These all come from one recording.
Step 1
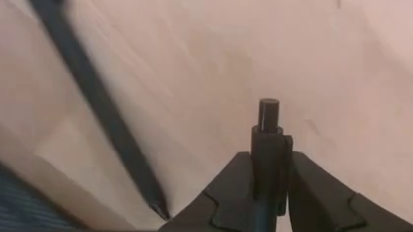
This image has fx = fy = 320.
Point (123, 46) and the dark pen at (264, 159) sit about 8.7 centimeters from each other.
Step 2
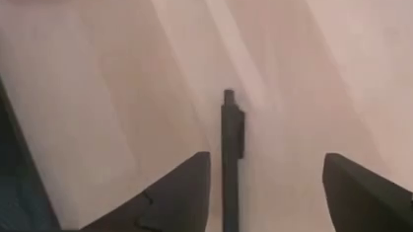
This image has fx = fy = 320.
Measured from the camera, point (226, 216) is 19.0 centimeters away.
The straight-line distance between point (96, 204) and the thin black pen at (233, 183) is 8.6 centimeters.
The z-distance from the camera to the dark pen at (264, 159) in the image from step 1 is 10.1 centimeters.
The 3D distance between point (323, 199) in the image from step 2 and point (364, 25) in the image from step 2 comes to 11.4 centimeters.
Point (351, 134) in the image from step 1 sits 14.9 centimeters from the camera.
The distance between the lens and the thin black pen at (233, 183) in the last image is 19.3 centimeters.
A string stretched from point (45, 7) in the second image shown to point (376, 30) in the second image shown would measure 22.0 centimeters.
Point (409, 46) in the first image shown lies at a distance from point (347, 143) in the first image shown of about 5.4 centimeters.
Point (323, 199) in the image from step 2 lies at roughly 18.7 centimeters from the camera.
